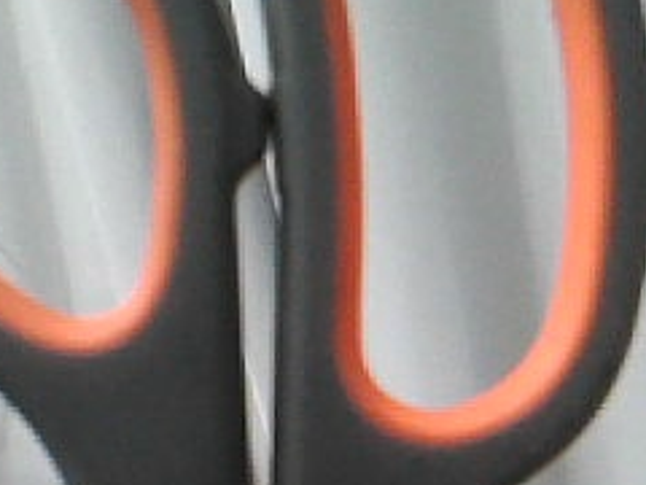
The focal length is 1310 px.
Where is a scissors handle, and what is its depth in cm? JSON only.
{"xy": [383, 480], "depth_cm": 11.1}
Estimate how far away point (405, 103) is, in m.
0.52
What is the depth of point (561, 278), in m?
0.12
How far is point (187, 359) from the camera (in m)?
0.11
